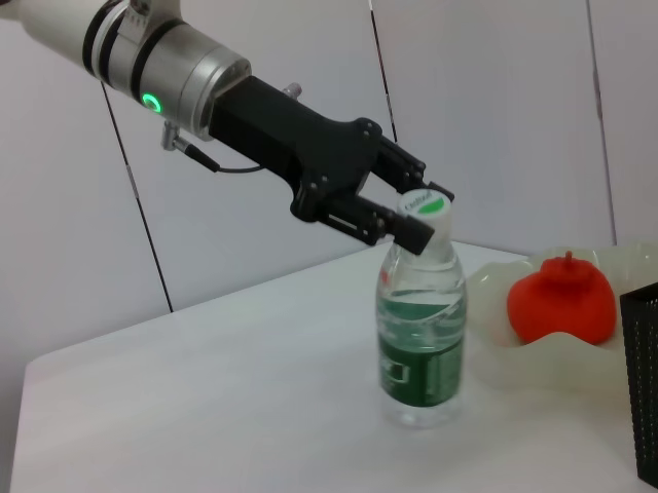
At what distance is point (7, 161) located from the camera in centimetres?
79.4

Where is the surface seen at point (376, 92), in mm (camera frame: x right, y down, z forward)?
(63, -239, 960)

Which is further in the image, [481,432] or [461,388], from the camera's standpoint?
[461,388]

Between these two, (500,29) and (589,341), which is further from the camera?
(500,29)

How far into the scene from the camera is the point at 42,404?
66.3 cm

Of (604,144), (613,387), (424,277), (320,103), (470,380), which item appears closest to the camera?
(424,277)

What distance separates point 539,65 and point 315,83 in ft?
1.15

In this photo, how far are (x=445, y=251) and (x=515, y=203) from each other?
0.42m

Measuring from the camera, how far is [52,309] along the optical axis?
0.84 m

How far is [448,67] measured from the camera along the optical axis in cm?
82.0

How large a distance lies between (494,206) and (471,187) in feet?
0.16

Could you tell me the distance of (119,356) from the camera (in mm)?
754

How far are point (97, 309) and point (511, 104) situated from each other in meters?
0.61

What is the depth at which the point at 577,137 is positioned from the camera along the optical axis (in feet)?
2.18

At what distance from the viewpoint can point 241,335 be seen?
738 millimetres

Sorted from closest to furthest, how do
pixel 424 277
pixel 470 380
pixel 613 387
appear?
pixel 424 277 → pixel 613 387 → pixel 470 380

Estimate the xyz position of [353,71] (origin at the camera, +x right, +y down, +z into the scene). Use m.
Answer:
(0.026, -0.266, 0.940)

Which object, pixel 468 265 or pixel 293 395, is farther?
pixel 468 265

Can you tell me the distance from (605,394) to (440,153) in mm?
507

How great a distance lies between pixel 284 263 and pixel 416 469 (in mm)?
573

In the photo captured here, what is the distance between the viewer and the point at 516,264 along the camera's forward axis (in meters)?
0.59

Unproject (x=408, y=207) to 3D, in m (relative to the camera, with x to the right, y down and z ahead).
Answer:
(0.046, -0.025, 0.391)

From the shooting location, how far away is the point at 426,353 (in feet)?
1.32
